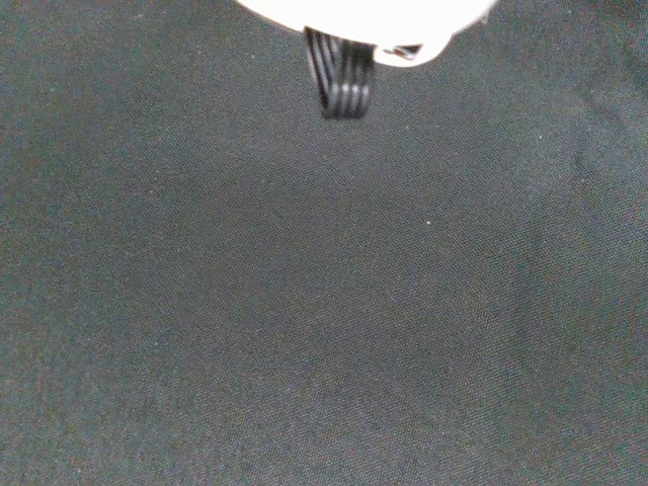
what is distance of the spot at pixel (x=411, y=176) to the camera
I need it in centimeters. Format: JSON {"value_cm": 19.4}
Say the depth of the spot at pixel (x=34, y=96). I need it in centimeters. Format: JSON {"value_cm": 20.3}
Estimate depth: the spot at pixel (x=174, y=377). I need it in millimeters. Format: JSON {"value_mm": 186}
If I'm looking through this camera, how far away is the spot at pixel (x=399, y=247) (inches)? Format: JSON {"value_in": 7.5}
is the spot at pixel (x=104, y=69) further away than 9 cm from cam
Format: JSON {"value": true}
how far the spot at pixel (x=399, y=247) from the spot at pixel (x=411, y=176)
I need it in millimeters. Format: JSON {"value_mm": 23}
